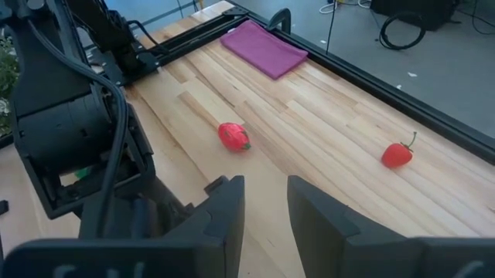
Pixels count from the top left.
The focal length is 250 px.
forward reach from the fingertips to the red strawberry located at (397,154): 29 cm.
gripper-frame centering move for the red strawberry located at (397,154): Right: 25 cm; down: 12 cm.
